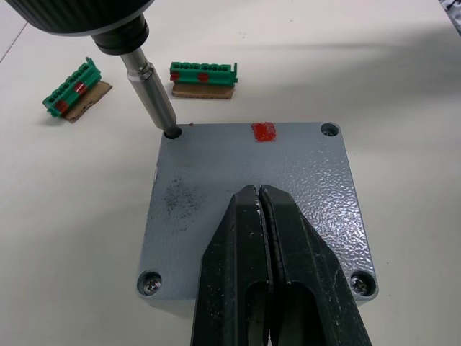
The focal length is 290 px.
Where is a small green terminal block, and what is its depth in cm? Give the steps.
Position in the image: (65, 97)
Edges: (49, 112), (95, 67)
Span in the image = √((95 - 49)² + (112 - 67)²) = 64 px
True span ≈ 4.4 cm
Distance = focal length × true span / span in the image = 290 × 4.4 / 64 = 19.9 cm
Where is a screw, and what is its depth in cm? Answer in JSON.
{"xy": [153, 280], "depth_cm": 8.5}
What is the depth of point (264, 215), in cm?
8.5
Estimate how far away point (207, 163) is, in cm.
10.2
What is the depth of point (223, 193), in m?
0.10
